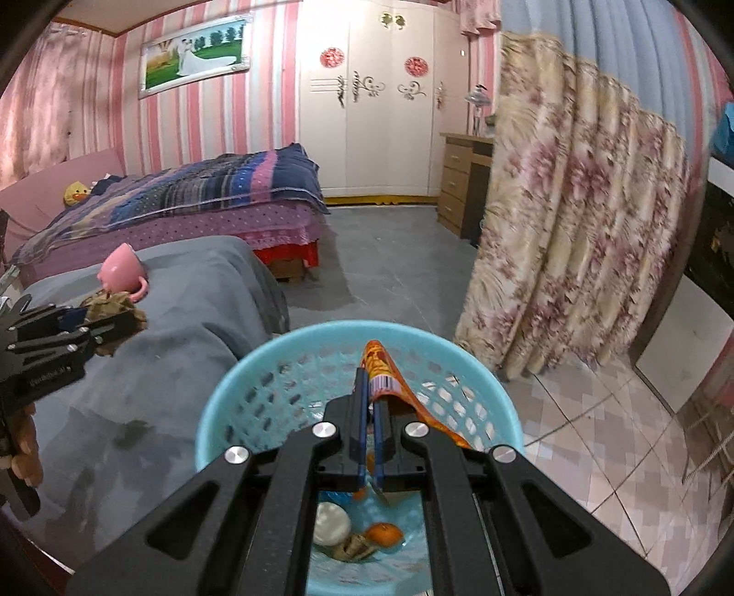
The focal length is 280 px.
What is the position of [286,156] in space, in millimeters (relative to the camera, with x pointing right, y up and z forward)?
(-499, 884, 1517)

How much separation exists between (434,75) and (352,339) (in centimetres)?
275.6

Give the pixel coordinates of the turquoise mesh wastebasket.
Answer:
[220,394]

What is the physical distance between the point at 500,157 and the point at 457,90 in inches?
93.80

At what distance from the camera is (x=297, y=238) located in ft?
3.611

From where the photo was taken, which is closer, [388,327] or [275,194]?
[388,327]

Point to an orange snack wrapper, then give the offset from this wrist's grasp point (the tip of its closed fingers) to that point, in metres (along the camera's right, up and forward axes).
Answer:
(382, 372), offset (0.005, 0.007, -0.014)

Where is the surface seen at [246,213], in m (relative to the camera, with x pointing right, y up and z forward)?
(-0.488, 0.350, 1.027)

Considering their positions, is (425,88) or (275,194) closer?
(275,194)

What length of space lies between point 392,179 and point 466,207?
943 mm

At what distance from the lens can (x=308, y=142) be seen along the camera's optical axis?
210.0cm

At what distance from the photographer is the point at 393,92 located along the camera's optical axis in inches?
78.36

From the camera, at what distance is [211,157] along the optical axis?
2.412m

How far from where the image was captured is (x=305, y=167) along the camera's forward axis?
4.060 feet

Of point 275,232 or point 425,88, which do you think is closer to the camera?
point 275,232

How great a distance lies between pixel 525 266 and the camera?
0.541 metres

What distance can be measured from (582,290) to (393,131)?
2199 millimetres

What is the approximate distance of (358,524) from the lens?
29.1 centimetres

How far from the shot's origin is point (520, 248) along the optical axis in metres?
0.529
